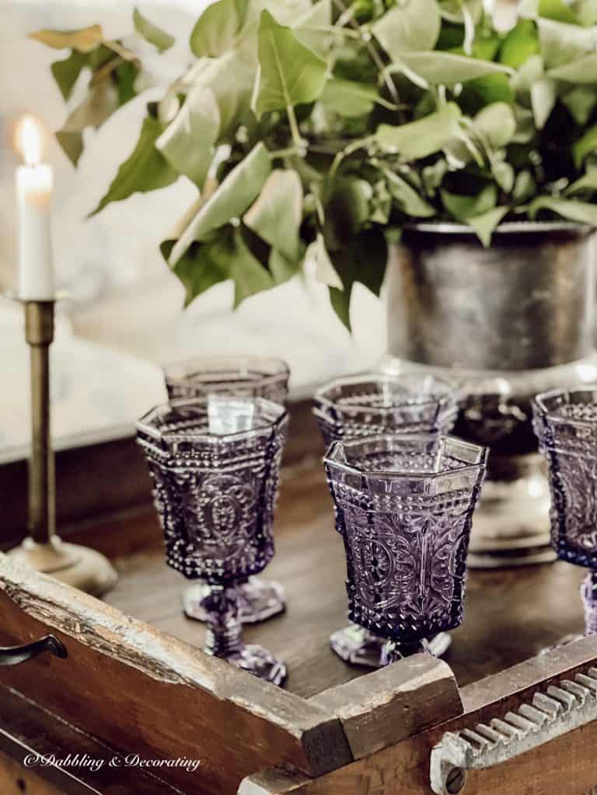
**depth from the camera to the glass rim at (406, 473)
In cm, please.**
Approx. 97cm

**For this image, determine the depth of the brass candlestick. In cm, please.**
Approx. 120cm

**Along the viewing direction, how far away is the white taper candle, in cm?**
Approx. 120cm

